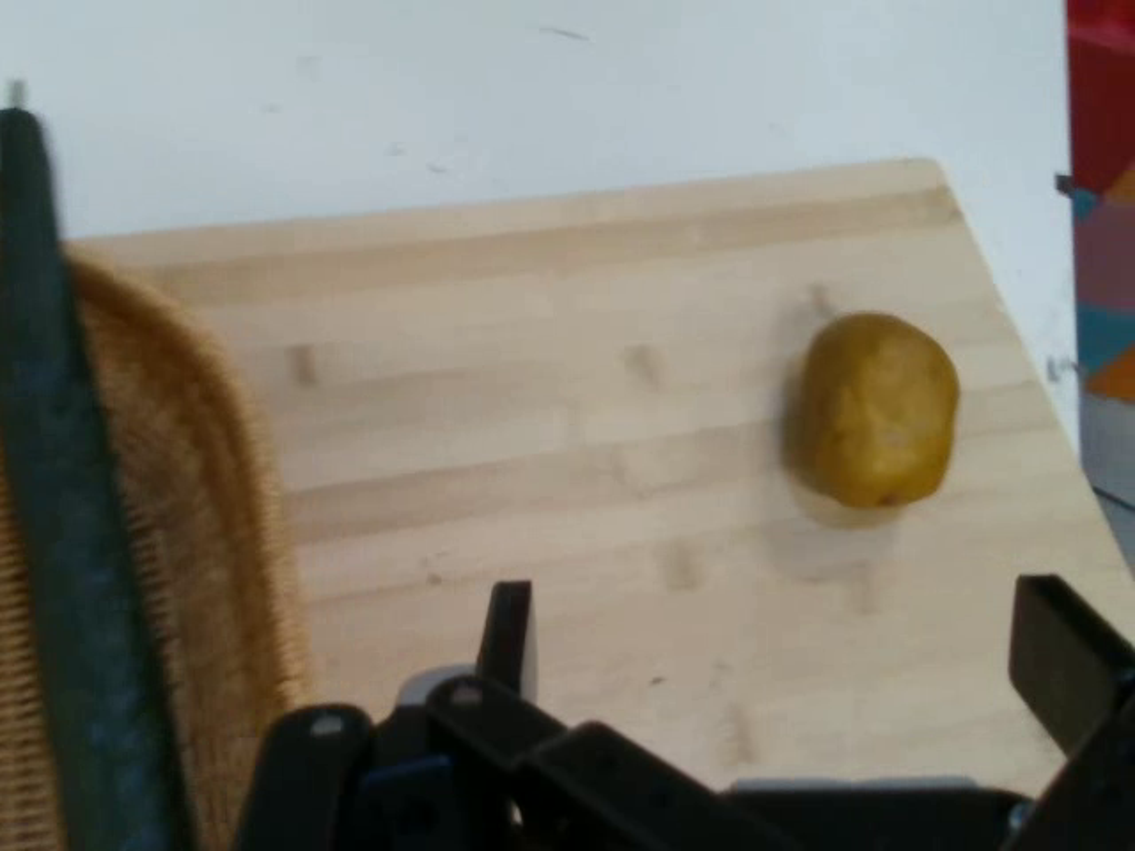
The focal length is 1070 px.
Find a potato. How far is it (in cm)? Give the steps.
Location: (873, 408)
Edges: (857, 509), (884, 314)
Size in pixels = √((884 - 857)² + (509 - 314)²) = 197 px
Physical size ≈ 8.7 cm
Depth = focal length · physical size / size in pixels = 1070 · 8.7 / 197 = 47.3 cm
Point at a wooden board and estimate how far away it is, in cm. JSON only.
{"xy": [586, 445], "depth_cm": 47.7}
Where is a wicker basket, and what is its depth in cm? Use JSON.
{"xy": [197, 534], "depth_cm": 40.6}
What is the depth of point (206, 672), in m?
0.388
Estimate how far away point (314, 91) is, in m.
0.570
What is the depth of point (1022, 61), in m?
0.653
